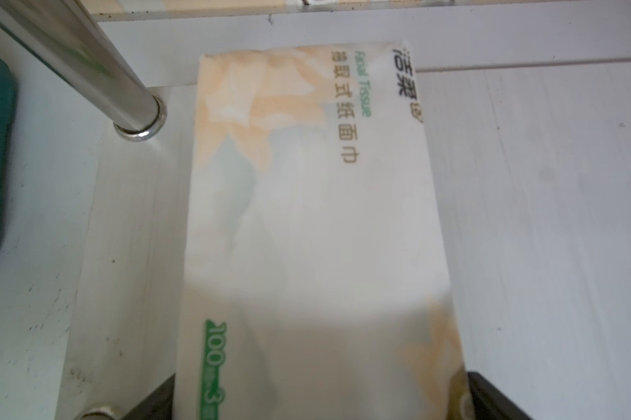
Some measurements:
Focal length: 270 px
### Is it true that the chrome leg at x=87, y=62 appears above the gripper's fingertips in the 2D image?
Yes.

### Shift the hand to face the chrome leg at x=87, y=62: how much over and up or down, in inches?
4.2 inches to the left and 3.8 inches up should do it.

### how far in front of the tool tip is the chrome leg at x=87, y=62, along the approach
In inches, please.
The chrome leg at x=87, y=62: 3.0 inches.

